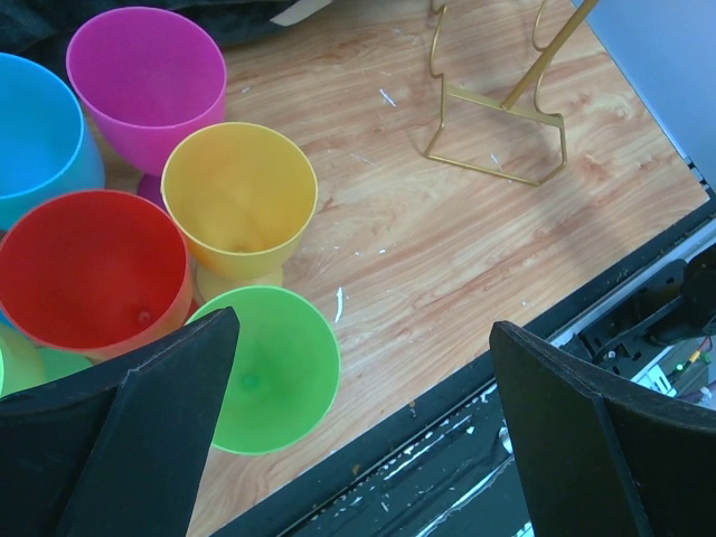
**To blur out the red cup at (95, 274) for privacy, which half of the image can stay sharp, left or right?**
right

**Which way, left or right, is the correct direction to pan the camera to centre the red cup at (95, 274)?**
left

